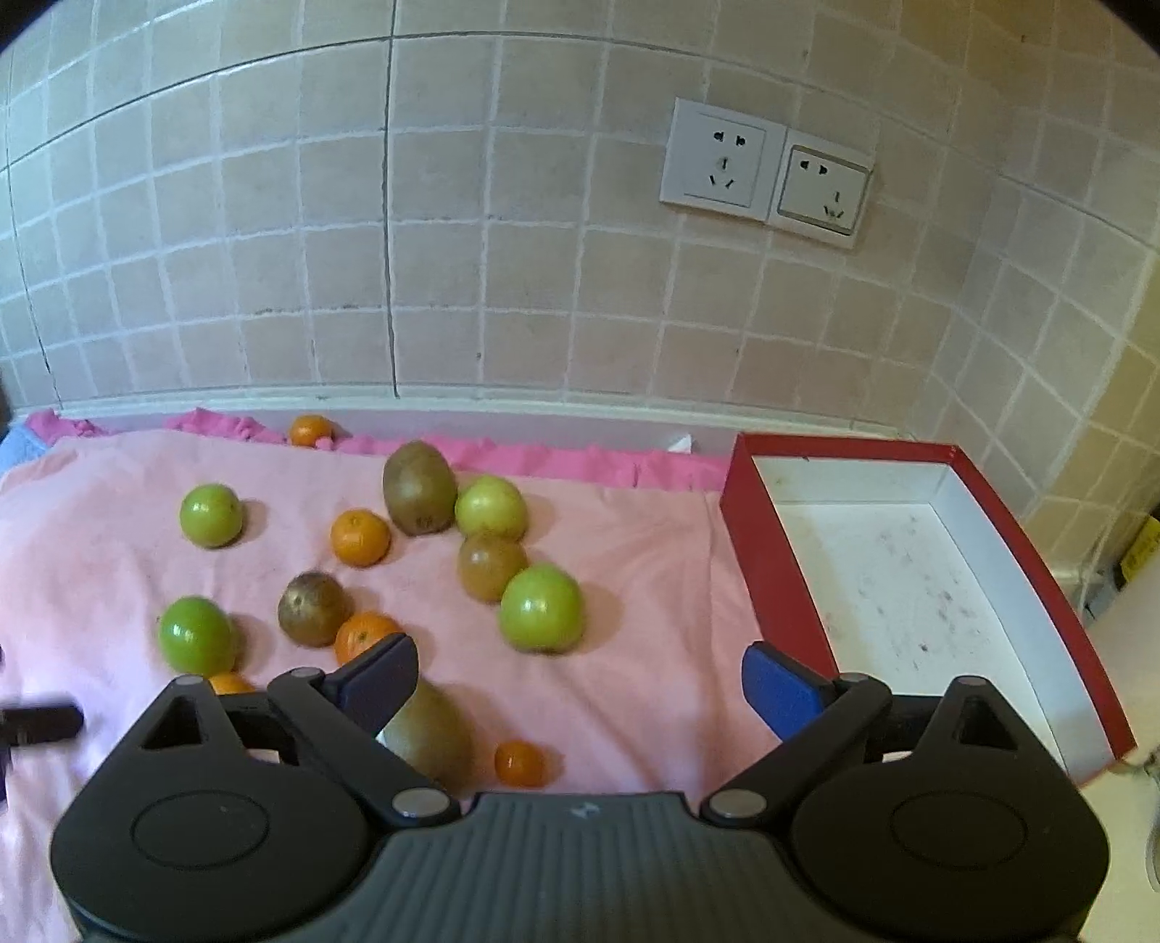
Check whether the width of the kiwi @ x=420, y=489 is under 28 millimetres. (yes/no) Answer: no
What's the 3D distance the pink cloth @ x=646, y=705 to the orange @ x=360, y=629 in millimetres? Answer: 162 millimetres
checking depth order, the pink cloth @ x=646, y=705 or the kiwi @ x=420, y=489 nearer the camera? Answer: the pink cloth
